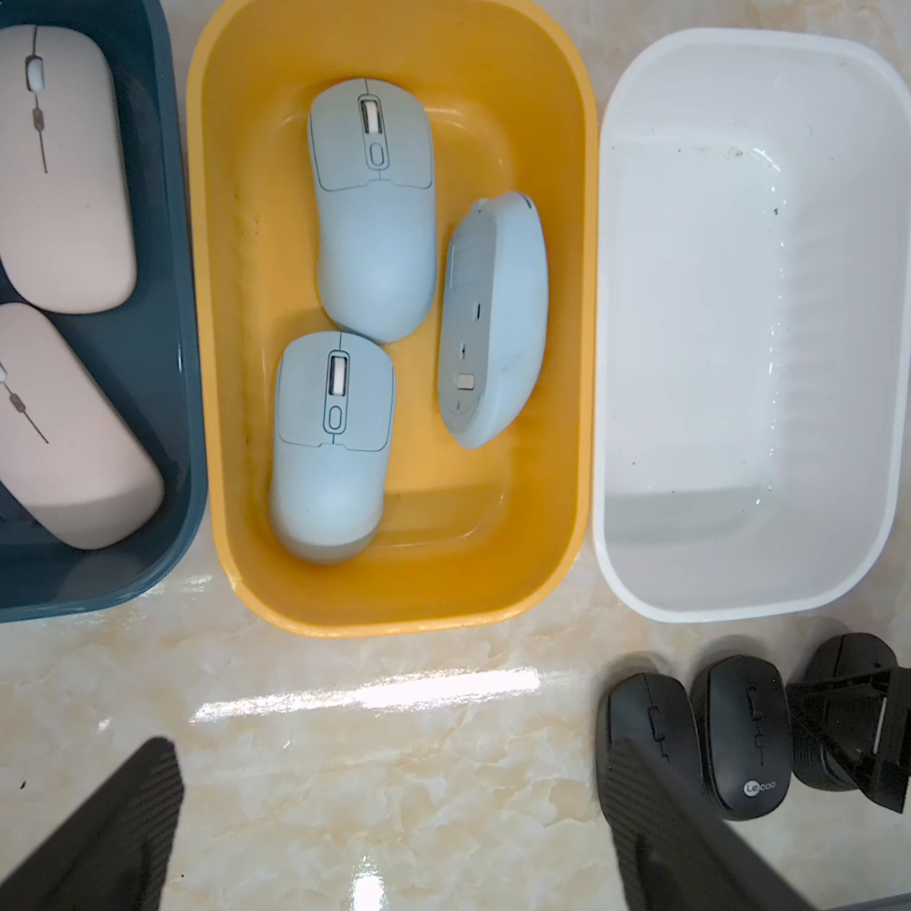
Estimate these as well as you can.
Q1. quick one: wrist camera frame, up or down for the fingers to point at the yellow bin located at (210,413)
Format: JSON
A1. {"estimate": "up"}

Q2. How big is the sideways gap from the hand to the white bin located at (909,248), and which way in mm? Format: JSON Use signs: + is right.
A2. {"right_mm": 240}

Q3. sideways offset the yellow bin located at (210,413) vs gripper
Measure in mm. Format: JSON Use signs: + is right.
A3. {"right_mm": -73}

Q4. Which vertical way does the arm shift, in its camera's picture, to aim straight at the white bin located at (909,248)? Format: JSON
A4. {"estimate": "up"}

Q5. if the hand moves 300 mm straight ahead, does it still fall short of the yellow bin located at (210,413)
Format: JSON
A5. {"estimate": false}

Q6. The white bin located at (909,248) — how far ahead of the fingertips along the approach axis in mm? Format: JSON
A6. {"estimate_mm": 205}

